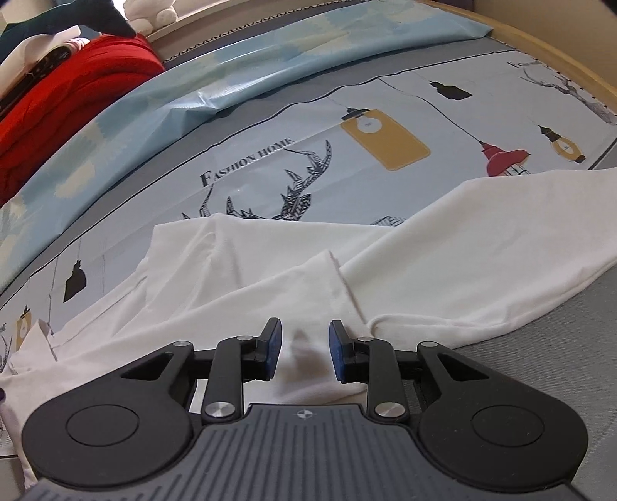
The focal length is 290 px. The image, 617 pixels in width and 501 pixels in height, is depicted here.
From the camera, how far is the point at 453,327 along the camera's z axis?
0.178m

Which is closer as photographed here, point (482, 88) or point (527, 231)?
point (527, 231)

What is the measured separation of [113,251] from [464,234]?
1.327 feet

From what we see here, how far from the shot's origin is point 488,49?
16.38 inches

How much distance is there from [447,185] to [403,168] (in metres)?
0.049

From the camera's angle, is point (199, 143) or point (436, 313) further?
point (199, 143)

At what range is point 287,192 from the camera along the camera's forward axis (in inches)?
11.56

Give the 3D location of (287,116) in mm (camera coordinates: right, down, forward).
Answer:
(-27, -204, 377)

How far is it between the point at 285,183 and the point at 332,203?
0.061 metres

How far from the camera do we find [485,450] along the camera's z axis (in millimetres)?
39

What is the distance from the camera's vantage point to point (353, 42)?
0.478 m

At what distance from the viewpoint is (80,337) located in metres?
0.262

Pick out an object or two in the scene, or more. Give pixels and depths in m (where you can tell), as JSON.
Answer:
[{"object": "pale blue quilt", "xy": [231, 80], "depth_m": 0.464}, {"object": "printed grey bedsheet", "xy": [269, 127], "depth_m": 0.370}, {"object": "red folded blanket", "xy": [69, 103]}, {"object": "white cotton-like garment", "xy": [292, 278], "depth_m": 0.199}]

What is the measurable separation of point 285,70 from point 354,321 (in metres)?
0.460

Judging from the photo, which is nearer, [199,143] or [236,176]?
[236,176]

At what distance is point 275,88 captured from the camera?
0.433m

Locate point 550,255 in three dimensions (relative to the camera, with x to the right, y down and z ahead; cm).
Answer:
(22.0, -0.3, 19.0)

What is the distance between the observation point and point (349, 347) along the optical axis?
0.099 meters
